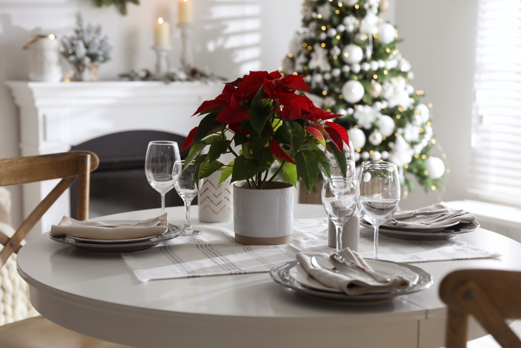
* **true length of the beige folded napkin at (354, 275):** 20 centimeters
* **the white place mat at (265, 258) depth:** 171 centimeters
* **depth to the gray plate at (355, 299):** 143 centimeters
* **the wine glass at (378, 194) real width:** 8 centimeters
